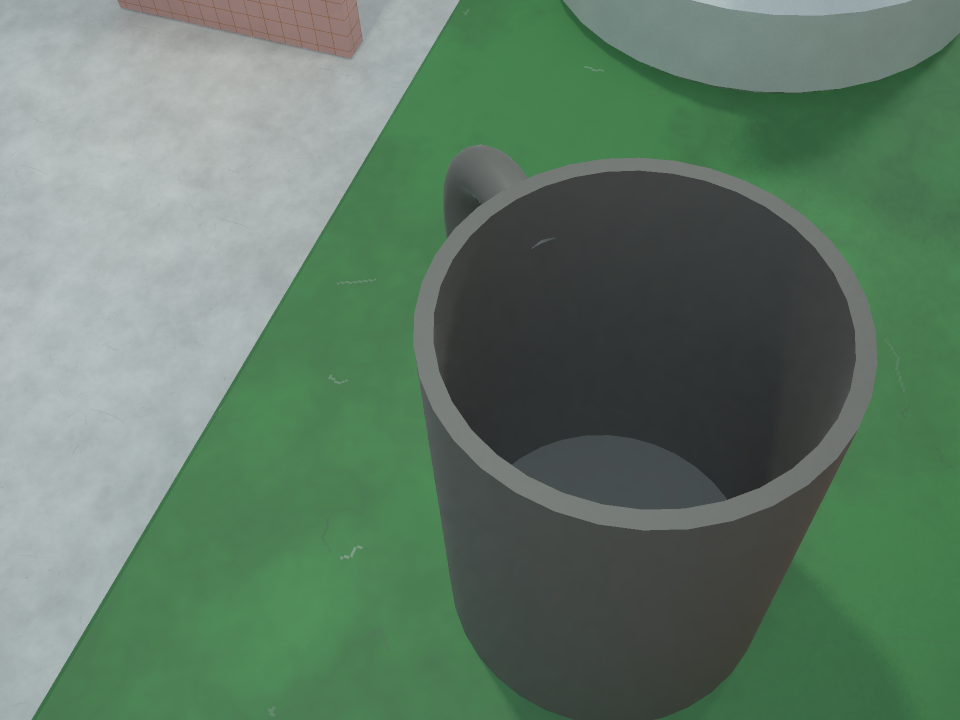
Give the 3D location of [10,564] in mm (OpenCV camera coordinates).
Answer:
(-527, 230, 1183)

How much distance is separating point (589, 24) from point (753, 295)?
0.17 metres

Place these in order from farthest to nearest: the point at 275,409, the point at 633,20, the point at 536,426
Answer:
the point at 633,20, the point at 275,409, the point at 536,426

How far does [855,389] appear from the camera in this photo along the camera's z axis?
149 mm

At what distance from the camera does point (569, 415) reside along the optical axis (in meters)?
0.24

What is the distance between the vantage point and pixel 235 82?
1.63 metres

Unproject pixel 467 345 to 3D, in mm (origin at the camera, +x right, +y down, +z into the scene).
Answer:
(-2, -3, 188)

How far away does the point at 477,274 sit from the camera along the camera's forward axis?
0.581 ft

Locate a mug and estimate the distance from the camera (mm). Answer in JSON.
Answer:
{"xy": [635, 402], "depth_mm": 232}

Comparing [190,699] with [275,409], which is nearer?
[190,699]

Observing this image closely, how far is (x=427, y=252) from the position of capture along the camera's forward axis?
11.21 inches

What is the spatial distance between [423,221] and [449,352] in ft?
0.39

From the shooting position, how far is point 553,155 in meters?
0.30

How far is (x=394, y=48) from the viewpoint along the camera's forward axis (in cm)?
166.0

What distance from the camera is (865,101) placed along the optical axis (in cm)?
31.1

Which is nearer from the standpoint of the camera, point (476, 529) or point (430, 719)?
point (476, 529)

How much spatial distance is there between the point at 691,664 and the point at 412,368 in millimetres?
107

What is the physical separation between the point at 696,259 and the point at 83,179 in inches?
58.59
